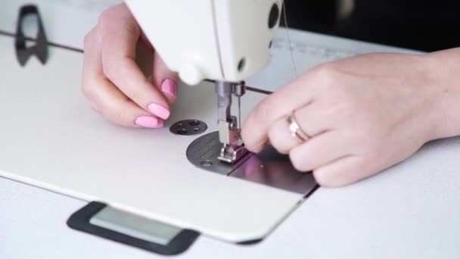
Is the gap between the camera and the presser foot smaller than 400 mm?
nope

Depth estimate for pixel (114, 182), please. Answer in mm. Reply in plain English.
The estimated depth of pixel (114, 182) from the camera is 708 mm.

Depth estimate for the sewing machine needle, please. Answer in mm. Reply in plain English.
From where the picture was taken, the sewing machine needle is about 759 mm away.

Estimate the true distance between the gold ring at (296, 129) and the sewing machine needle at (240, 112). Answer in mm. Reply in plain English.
The distance from the gold ring at (296, 129) to the sewing machine needle at (240, 112) is 69 mm.

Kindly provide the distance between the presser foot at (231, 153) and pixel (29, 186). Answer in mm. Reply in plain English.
The presser foot at (231, 153) and pixel (29, 186) are 136 mm apart.

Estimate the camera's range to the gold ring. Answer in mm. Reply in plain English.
The distance from the camera to the gold ring is 702 mm.

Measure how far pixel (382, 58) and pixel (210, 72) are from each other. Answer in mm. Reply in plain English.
From pixel (382, 58) to pixel (210, 72) it is 128 mm.

